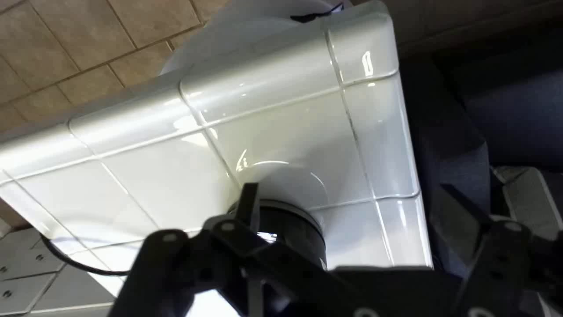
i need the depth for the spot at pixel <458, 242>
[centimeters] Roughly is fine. Along the camera's viewing axis, the spot at pixel <458, 242> is 14 centimetres out.
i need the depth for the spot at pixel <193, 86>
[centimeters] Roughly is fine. Along the camera's viewing axis, the spot at pixel <193, 86> is 32 centimetres out.
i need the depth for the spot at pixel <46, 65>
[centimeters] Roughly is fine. Along the camera's viewing axis, the spot at pixel <46, 65> is 136 centimetres out.
